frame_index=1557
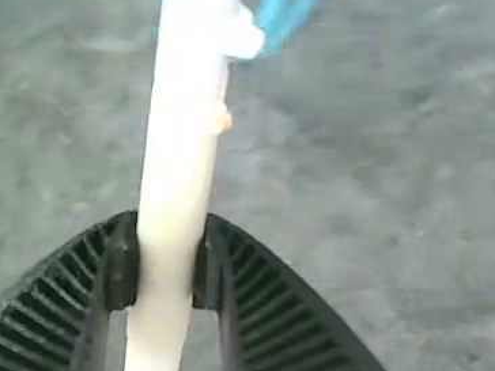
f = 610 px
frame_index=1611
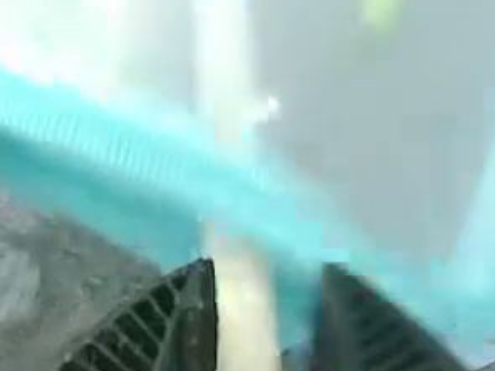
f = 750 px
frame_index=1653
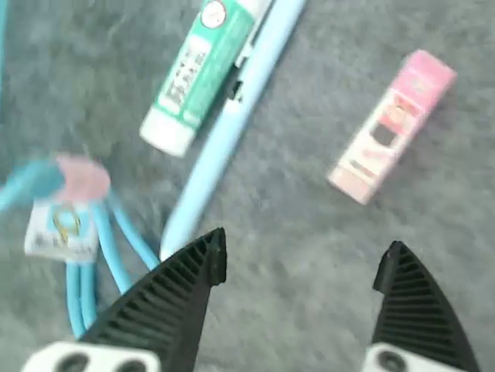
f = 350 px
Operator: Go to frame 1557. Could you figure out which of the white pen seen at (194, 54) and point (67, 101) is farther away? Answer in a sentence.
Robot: Of the white pen seen at (194, 54) and point (67, 101), the more distant from the viewpoint is point (67, 101).
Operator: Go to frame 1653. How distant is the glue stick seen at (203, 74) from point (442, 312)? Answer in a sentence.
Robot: From point (442, 312) to the glue stick seen at (203, 74) it is 11.5 centimeters.
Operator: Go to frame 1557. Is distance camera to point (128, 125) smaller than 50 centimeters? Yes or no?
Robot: Yes
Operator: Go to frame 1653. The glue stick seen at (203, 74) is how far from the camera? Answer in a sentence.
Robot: The glue stick seen at (203, 74) sits 14.0 centimeters from the camera.
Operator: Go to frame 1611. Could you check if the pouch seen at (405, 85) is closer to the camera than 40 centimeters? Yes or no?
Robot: Yes
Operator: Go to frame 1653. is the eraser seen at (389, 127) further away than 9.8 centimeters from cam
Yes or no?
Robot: Yes
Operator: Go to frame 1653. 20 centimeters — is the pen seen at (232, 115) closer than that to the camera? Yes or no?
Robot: Yes
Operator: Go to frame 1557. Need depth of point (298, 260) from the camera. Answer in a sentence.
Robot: Point (298, 260) sits 24.8 centimeters from the camera.
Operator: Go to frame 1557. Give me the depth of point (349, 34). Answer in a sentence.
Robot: Point (349, 34) is at a depth of 21.6 centimeters.
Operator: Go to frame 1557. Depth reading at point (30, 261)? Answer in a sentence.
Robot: The image puts point (30, 261) at a depth of 23.8 centimeters.
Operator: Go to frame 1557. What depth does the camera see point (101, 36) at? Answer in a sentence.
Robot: The depth of point (101, 36) is 20.8 centimeters.
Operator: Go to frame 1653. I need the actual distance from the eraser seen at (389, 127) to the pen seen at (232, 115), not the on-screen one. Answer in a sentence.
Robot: The distance of the eraser seen at (389, 127) from the pen seen at (232, 115) is about 6.4 centimeters.
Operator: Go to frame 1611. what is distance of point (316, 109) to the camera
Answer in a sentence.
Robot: Looking through the camera, point (316, 109) is about 23.7 centimeters away.
